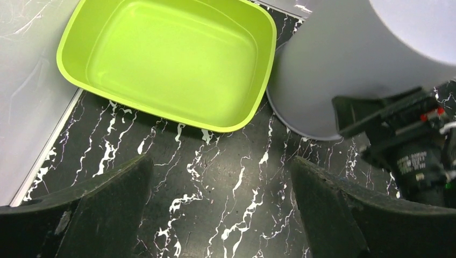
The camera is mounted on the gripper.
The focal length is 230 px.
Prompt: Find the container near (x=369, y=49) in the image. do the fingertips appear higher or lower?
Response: Lower

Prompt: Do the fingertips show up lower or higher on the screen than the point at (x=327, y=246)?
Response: Higher

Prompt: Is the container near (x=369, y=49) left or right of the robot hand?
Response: Right

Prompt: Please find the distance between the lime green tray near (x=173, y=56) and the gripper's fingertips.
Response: 39.9 centimetres

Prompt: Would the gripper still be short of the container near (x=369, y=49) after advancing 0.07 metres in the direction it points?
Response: Yes

